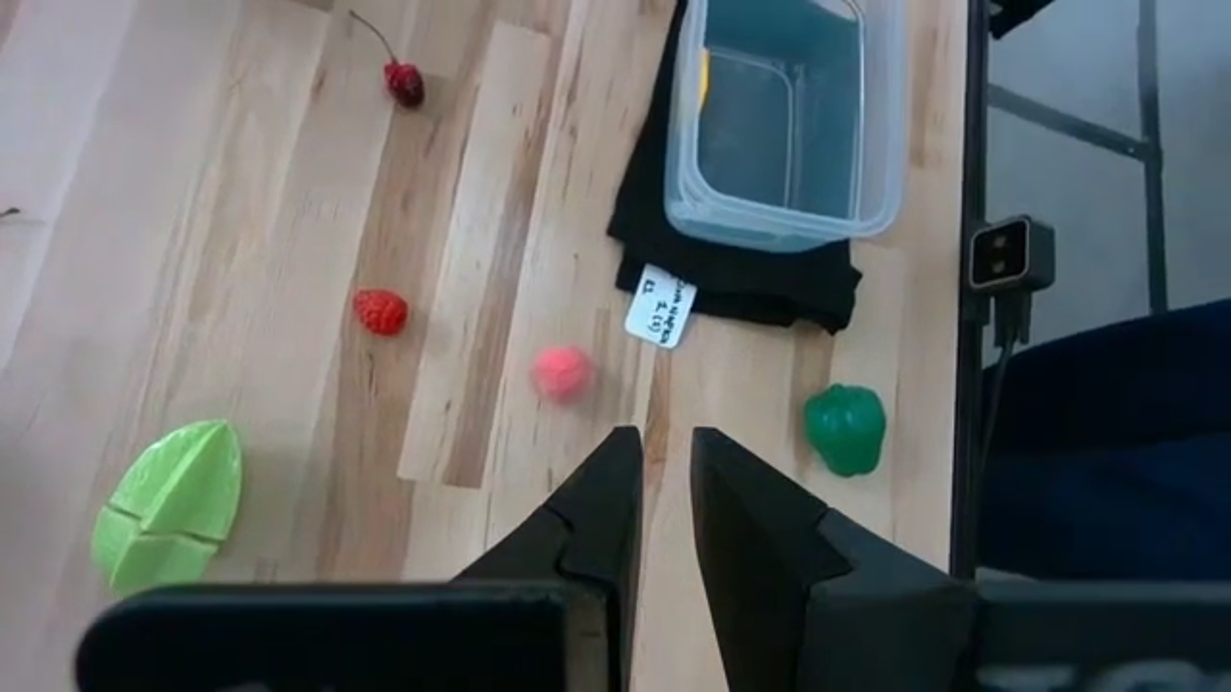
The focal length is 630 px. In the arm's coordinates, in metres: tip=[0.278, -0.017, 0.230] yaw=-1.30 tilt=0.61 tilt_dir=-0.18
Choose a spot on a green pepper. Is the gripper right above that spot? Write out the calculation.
Green pepper: pixel (845, 427)
Going straight down, the gripper lands at: (510, 468)
Gap right in the picture ≈ 0.190 m
Gap up in the picture ≈ 0.023 m
Picture right, in the arm's axes = (cos(yaw), sin(yaw)) = (cos(-1.30), sin(-1.30)) = (0.267, -0.964)
Picture up, in the arm's axes = (-sin(yaw), cos(yaw)) = (0.964, 0.267)
Move = gap right × picture right + gap up × picture up = 0.190 × (0.267, -0.964) + 0.023 × (0.964, 0.267) = (0.073, -0.177) m
New position = tip + move = (0.278, -0.017) + (0.073, -0.177) = (0.351, -0.194) m
Length of the move = √(0.073² + (-0.177)²) = 0.191 m
Lined up (within 0.02 m)? 0.191 ≥ 0.02, so no
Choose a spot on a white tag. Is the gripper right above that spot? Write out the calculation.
White tag: pixel (664, 310)
Going straight down, the gripper lands at: (510, 468)
Gap right in the picture ≈ 0.090 m
Gap up in the picture ≈ 0.094 m
Picture right, in the arm's axes = (cos(yaw), sin(yaw)) = (cos(-1.30), sin(-1.30)) = (0.267, -0.964)
Picture up, in the arm's axes = (-sin(yaw), cos(yaw)) = (0.964, 0.267)
Move = gap right × picture right + gap up × picture up = 0.090 × (0.267, -0.964) + 0.094 × (0.964, 0.267) = (0.115, -0.062) m
New position = tip + move = (0.278, -0.017) + (0.115, -0.062) = (0.393, -0.079) m
Length of the move = √(0.115² + (-0.062)²) = 0.131 m
Lined up (within 0.02 m)? 0.131 ≥ 0.02, so no
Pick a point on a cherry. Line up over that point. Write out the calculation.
Cherry: pixel (401, 83)
Going straight down, the gripper lands at: (510, 468)
Gap right in the picture ≈ -0.070 m
Gap up in the picture ≈ 0.210 m
Picture right, in the arm's axes = (cos(yaw), sin(yaw)) = (cos(-1.30), sin(-1.30)) = (0.267, -0.964)
Picture up, in the arm's axes = (-sin(yaw), cos(yaw)) = (0.964, 0.267)
Move = gap right × picture right + gap up × picture up = -0.070 × (0.267, -0.964) + 0.210 × (0.964, 0.267) = (0.184, 0.124) m
New position = tip + move = (0.278, -0.017) + (0.184, 0.124) = (0.462, 0.107) m
Length of the move = √(0.184² + 0.124²) = 0.222 m
Lined up before moving (within 0.02 m)? 0.222 ≥ 0.02, so no
